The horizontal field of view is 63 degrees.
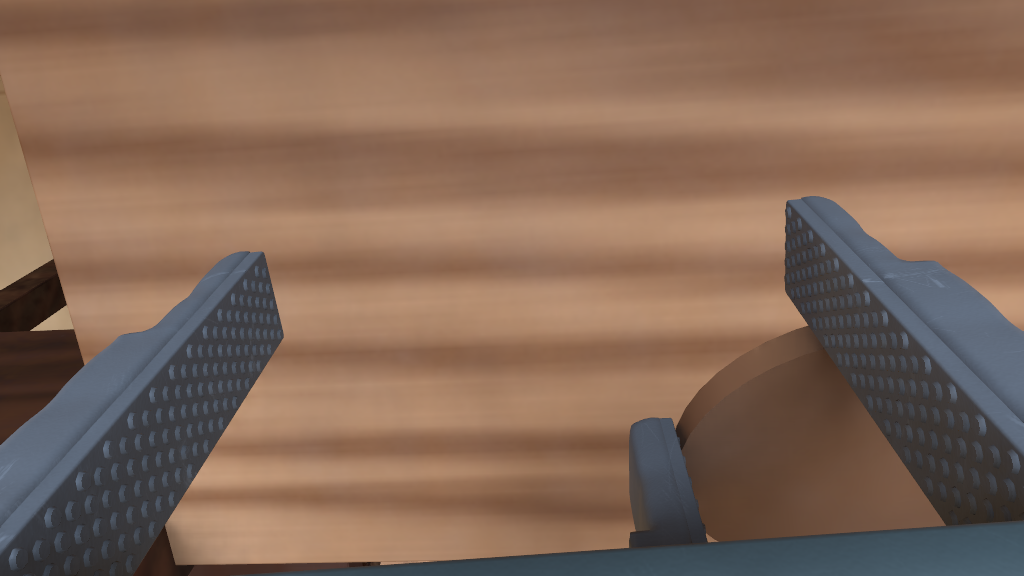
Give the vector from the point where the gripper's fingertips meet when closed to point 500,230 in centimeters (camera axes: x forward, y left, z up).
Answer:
(17.3, 0.8, 2.2)

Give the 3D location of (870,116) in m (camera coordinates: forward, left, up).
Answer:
(0.352, -0.150, 0.072)

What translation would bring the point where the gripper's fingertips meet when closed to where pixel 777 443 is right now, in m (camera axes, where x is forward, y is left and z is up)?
(-0.003, -0.062, -0.042)

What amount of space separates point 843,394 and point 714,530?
0.059 meters

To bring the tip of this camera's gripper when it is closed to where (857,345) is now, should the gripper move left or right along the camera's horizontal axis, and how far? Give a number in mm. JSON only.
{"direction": "right", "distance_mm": 61}

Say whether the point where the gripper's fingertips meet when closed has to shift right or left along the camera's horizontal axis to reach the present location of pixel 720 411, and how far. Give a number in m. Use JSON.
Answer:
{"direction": "right", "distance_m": 0.046}

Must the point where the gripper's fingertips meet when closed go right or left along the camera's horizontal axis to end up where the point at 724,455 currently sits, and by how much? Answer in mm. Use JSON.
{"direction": "right", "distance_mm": 49}

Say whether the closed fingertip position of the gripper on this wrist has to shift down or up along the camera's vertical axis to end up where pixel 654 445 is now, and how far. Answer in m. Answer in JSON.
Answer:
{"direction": "down", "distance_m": 0.042}

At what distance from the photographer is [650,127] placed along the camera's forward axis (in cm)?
35.9

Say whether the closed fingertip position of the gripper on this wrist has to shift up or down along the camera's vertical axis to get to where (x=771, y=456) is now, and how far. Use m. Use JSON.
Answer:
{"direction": "down", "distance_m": 0.046}

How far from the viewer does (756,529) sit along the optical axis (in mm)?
229

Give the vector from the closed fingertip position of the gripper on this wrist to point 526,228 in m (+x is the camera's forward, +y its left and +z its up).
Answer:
(0.171, -0.003, 0.023)

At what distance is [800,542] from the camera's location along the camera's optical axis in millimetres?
76

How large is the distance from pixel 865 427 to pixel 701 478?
0.136 feet

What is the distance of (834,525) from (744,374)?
66 mm

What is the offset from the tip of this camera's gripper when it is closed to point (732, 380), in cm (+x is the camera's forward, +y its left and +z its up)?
(-1.3, -4.8, -2.6)

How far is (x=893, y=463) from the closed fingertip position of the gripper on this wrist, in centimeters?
10.4

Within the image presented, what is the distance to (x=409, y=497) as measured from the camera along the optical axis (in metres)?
0.438

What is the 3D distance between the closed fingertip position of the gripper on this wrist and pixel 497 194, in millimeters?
171

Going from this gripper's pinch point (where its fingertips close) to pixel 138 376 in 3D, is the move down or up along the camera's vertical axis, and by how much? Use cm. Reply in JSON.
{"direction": "down", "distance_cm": 2.0}
